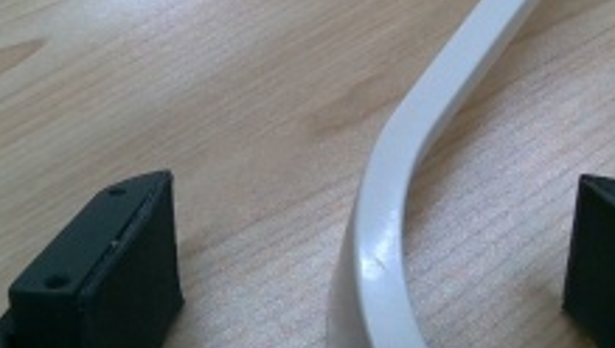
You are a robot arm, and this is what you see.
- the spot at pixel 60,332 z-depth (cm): 6.4
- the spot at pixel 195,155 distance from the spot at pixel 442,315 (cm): 5.6
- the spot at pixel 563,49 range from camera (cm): 13.4
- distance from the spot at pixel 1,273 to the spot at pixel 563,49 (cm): 12.3
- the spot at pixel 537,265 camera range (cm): 10.9
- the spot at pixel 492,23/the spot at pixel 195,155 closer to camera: spot at pixel 492,23
